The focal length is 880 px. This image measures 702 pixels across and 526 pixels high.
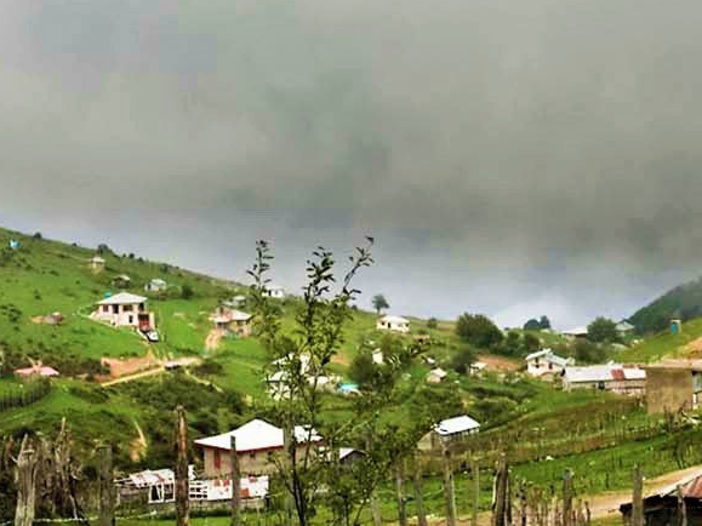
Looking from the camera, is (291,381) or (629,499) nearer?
(291,381)

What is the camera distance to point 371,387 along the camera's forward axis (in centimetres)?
995

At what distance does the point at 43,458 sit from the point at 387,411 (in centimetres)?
3008

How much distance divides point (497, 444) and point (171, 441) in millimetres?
24220

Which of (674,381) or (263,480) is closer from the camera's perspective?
(263,480)

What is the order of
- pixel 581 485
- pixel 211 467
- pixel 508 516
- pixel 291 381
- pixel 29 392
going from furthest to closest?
1. pixel 29 392
2. pixel 211 467
3. pixel 581 485
4. pixel 508 516
5. pixel 291 381

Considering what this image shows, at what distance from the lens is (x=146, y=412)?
72.5 m

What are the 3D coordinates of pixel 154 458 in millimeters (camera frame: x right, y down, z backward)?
(-13417, 13787, -63164)

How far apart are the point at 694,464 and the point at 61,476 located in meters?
31.1

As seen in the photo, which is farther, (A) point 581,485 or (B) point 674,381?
(B) point 674,381

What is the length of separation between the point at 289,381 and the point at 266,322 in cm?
69

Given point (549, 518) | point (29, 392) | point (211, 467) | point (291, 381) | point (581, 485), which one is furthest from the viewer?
point (29, 392)

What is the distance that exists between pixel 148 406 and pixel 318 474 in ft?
228

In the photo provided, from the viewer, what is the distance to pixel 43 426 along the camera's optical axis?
60412 mm

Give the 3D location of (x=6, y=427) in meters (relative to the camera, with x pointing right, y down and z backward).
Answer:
(-21.32, 10.48, -58.29)

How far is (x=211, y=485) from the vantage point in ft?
171

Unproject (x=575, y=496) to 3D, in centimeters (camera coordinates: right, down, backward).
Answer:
(1070, 1113, -4029)

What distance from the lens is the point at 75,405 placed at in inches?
2660

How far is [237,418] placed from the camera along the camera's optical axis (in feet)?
261

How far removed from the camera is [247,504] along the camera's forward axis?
1876 inches

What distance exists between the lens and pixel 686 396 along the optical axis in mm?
66250

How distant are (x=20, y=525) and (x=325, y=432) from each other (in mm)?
6229

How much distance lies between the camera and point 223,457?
56151 mm
